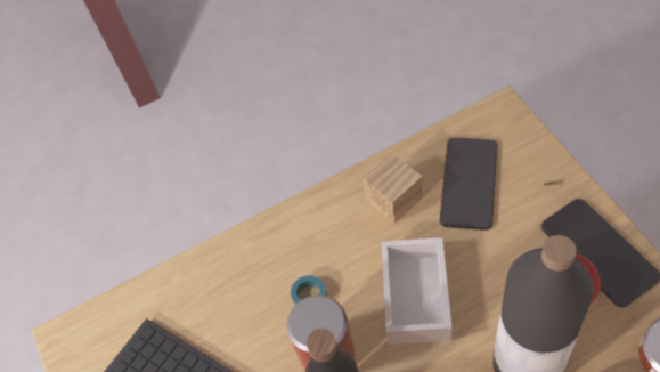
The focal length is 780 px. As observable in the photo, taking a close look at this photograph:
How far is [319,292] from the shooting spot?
1.058 meters

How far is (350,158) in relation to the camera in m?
2.120

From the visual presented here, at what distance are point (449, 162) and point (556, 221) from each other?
17.9 centimetres

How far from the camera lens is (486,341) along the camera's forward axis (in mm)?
1013

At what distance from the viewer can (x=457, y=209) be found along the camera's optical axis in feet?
3.660

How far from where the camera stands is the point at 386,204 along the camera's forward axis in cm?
109.8

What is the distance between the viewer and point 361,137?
7.064 ft

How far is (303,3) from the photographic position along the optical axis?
246.0cm

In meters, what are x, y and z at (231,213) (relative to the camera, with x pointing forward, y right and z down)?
(2.067, -0.258, 0.074)

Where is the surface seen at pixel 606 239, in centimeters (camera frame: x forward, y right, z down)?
(106.3, 38.0, 7.3)

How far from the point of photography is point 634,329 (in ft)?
3.274

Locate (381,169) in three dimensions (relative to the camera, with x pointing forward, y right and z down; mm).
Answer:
(1107, 73, -23)

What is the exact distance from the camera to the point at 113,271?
6.610 feet
